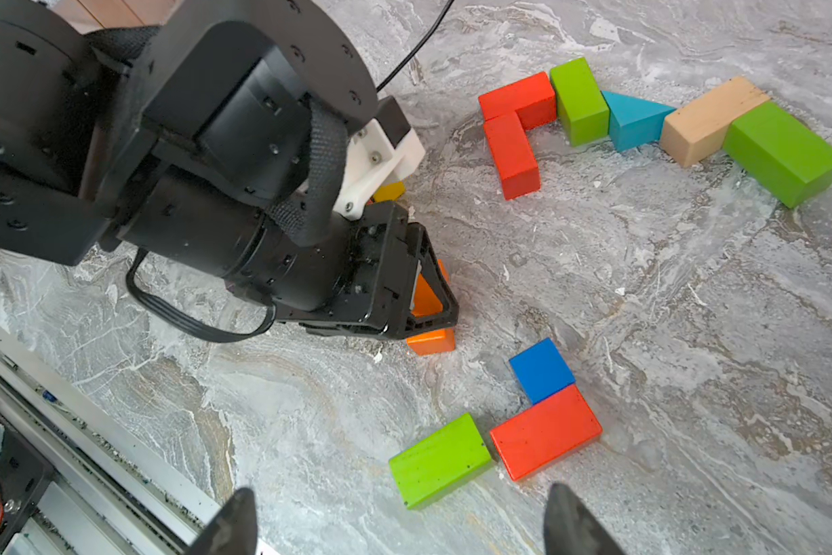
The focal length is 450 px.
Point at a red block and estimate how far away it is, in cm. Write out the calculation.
Pixel: (527, 96)
Endpoints: (484, 119), (555, 94)
Apparent size = sqrt((555 - 484)^2 + (119 - 94)^2) = 75 px
Actual size: about 6.0 cm
Depth = focal length * actual size / apparent size = 450 * 6.0 / 75 = 36.0 cm
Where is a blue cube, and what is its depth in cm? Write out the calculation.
Pixel: (545, 376)
Endpoints: (519, 383), (563, 359)
Apparent size = sqrt((563 - 519)^2 + (383 - 359)^2) = 50 px
Actual size: about 3.1 cm
Depth = focal length * actual size / apparent size = 450 * 3.1 / 50 = 27.9 cm
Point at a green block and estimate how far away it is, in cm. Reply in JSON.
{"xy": [789, 159], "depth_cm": 29.1}
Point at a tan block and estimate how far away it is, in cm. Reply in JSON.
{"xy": [694, 130], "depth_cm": 32.1}
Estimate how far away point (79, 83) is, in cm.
15.9
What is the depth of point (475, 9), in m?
0.496
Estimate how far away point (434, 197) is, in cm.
40.8
